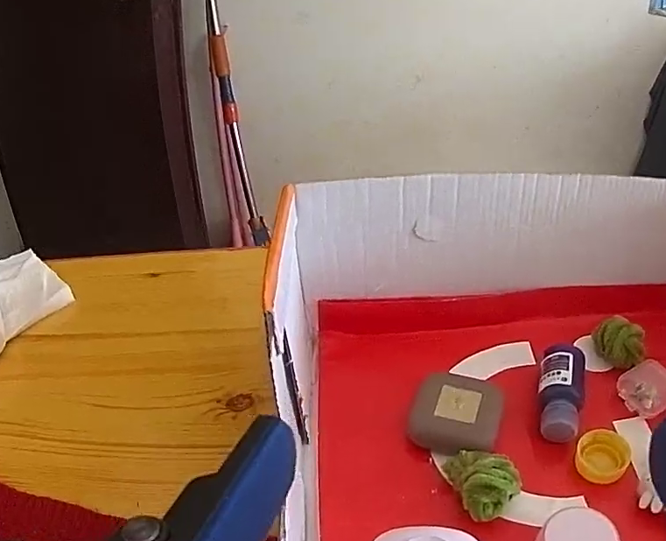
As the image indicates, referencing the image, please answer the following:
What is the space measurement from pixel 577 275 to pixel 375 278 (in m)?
0.13

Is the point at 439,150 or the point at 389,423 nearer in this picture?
the point at 389,423

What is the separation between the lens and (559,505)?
23.1 cm

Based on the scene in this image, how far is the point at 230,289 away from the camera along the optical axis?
0.41 meters

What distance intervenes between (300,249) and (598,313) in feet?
0.67

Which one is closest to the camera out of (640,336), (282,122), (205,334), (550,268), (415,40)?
(640,336)

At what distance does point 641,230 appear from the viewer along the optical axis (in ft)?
0.98

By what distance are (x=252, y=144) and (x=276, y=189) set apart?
147 mm

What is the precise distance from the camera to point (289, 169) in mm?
1427

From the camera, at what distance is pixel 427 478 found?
25.7cm

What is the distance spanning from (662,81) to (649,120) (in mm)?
126

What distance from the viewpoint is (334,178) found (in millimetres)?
1443

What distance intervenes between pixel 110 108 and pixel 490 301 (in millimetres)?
924

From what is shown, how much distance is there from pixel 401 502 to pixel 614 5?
1330mm

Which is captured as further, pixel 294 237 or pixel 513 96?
pixel 513 96

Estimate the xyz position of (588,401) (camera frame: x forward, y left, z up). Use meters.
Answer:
(0.284, -0.148, -0.079)

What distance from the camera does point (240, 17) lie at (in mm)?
1186

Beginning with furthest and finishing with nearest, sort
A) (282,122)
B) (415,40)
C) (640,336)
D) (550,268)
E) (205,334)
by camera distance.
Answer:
(282,122)
(415,40)
(205,334)
(550,268)
(640,336)

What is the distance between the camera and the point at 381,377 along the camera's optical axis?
31.6 centimetres

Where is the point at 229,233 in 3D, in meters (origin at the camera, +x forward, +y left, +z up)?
(1.476, 0.290, 0.102)

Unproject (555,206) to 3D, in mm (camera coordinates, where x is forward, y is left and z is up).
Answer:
(299, -131, 39)

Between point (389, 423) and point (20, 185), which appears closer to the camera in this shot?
point (389, 423)

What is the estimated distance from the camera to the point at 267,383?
1.079 feet
